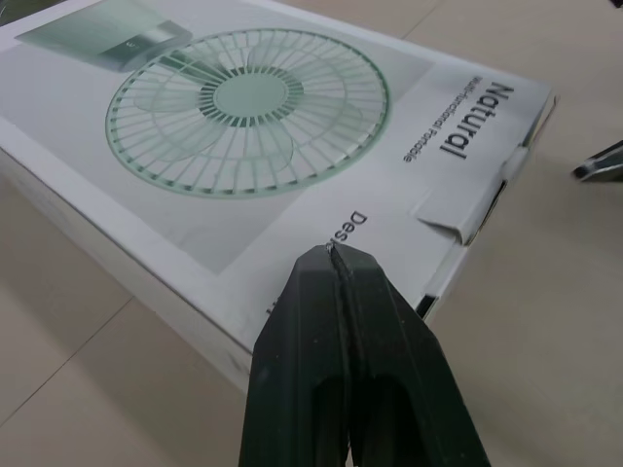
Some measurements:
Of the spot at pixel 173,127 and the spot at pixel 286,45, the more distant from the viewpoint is the spot at pixel 286,45.
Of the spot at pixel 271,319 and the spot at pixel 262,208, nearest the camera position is the spot at pixel 271,319.
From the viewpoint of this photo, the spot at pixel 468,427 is 54mm away.
